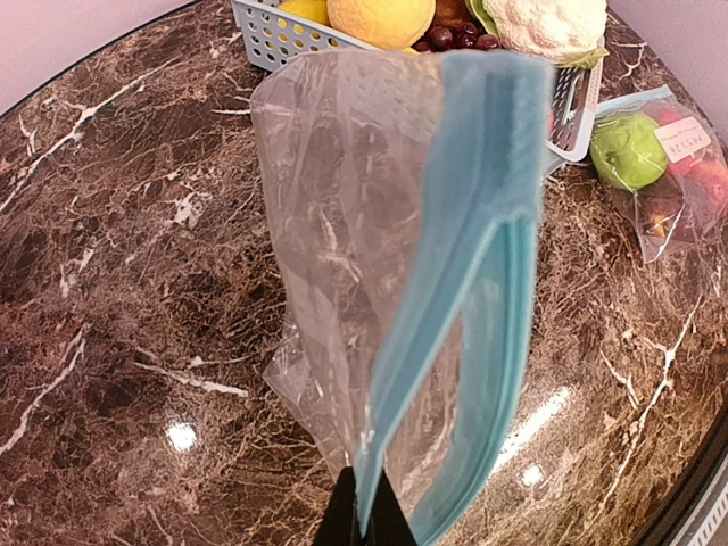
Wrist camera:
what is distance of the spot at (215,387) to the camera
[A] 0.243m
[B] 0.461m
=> [A] 0.243m
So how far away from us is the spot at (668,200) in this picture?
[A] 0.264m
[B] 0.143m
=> [A] 0.264m
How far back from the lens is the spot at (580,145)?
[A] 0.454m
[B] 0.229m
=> [B] 0.229m
